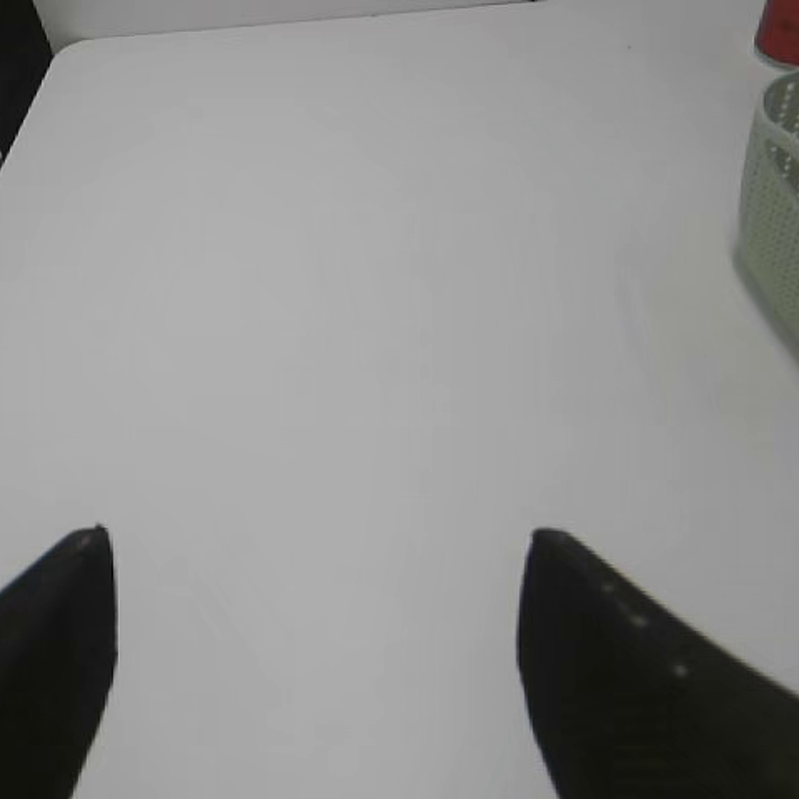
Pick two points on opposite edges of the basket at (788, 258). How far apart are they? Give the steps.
Real size ≈ 12.2 cm
Edge pixels: (783, 77), (783, 323)
Size in the image = 323 - 77 = 246 px
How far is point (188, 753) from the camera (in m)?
0.314
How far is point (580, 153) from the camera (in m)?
0.498
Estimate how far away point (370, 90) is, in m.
0.563
